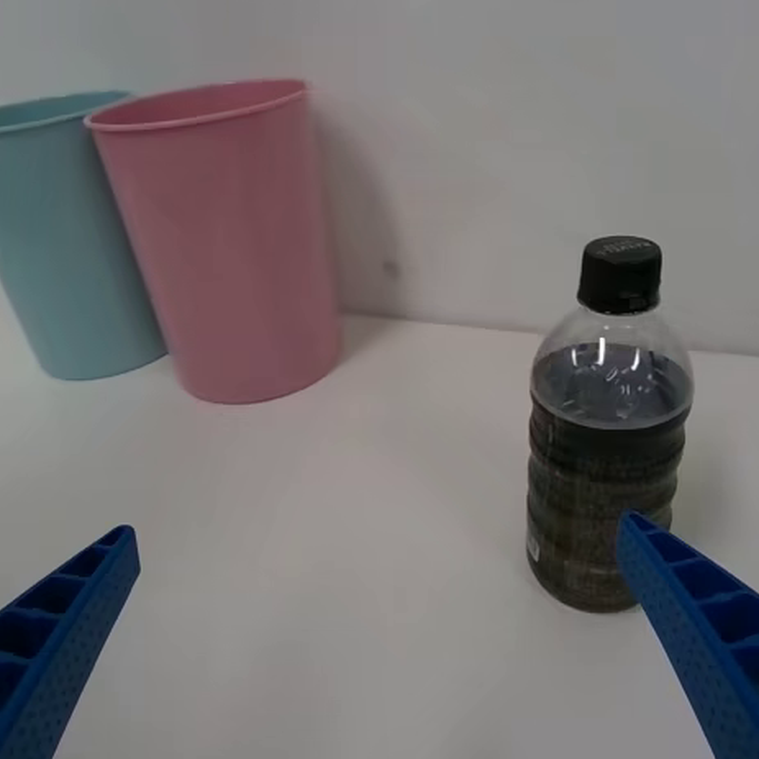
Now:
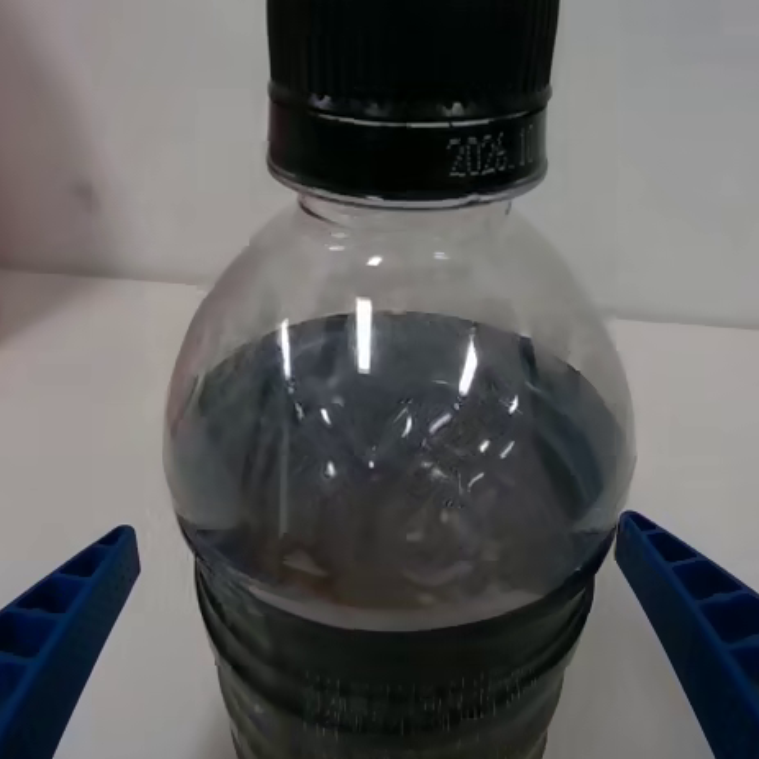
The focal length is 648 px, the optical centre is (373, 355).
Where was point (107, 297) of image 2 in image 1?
[404, 332]
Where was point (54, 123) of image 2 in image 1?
[382, 227]
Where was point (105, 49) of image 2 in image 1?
[420, 186]
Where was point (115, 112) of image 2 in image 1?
[421, 220]
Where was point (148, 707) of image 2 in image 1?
[472, 530]
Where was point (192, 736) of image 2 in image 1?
[495, 543]
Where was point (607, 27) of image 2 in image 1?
[743, 169]
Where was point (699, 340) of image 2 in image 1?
out of view
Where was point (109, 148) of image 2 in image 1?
[414, 241]
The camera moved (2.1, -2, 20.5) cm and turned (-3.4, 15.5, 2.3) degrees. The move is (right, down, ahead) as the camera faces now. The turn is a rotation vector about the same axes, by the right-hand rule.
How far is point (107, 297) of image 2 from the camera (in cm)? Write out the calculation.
In image 1: (404, 332)
Lens distortion: small
Without the rotation = (404, 332) rotated by (3.4, -15.5, -2.3) degrees = (224, 294)
Shift in x = 224 - 107 = 117 px
Pixels from centre = 224 - 373 = -149 px
Depth = (focal length · move right - pixels from centre · move ahead) / shift = (648 · 2.1 - (-149) · 20.5) / 117 = (1360.8 - (-3054.5)) / 117 = 4415.3 / 117 = 37.7 cm
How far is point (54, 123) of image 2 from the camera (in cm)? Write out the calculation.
In image 1: (382, 227)
Lens distortion: small
Without the rotation = (382, 227) rotated by (3.4, -15.5, -2.3) degrees = (195, 184)
Shift in x = 195 - 54 = 141 px
Pixels from centre = 195 - 373 = -178 px
Depth = (focal length · move right - pixels from centre · move ahead) / shift = (648 · 2.1 - (-178) · 20.5) / 141 = (1360.8 - (-3649)) / 141 = 5009.8 / 141 = 35.5 cm
